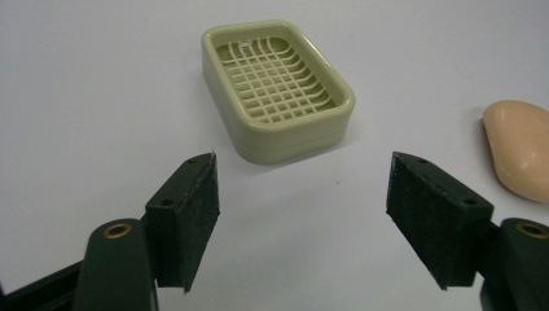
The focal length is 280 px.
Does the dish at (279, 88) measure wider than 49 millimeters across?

yes

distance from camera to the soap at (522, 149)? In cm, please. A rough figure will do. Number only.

19

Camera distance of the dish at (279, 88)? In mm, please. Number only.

219

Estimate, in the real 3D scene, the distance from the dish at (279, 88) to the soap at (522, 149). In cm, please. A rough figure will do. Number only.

18

